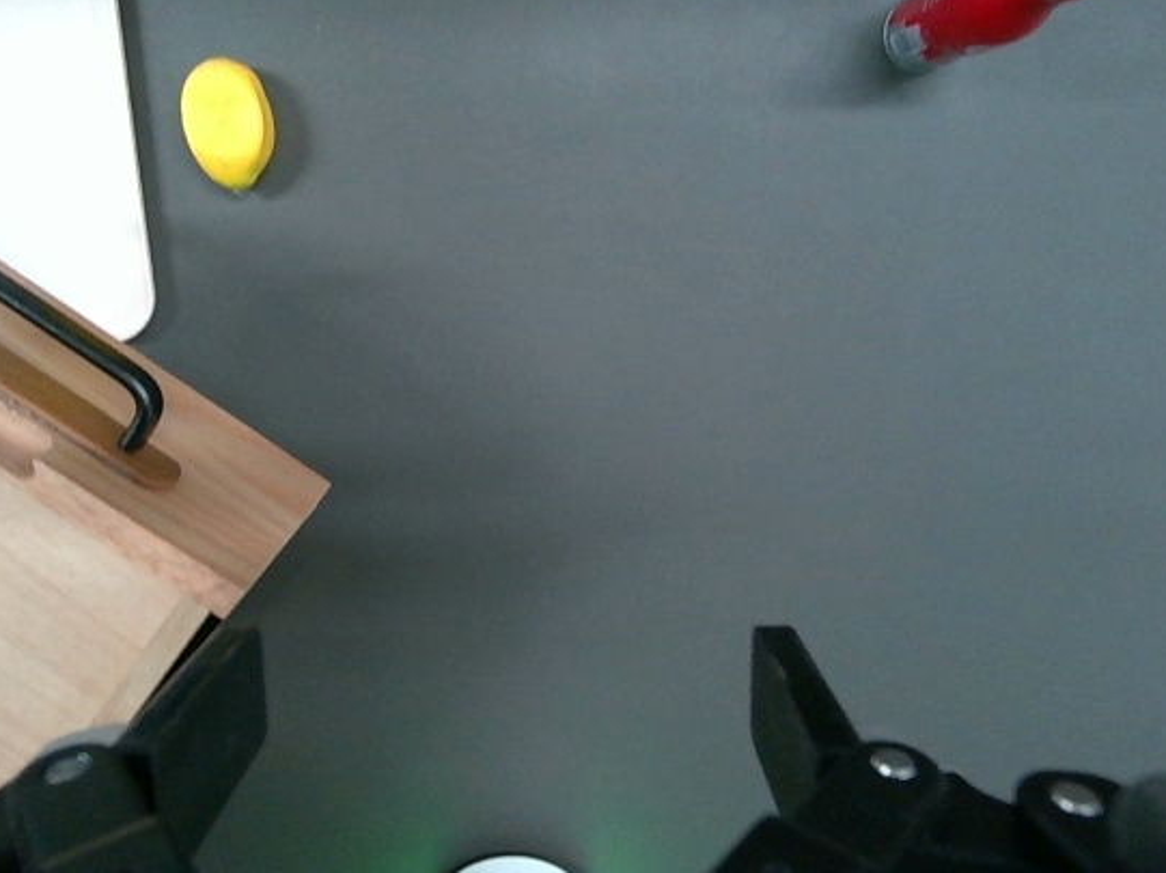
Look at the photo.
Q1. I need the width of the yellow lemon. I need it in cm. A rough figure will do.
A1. 6

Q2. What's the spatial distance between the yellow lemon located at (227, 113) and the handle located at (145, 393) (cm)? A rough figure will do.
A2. 27

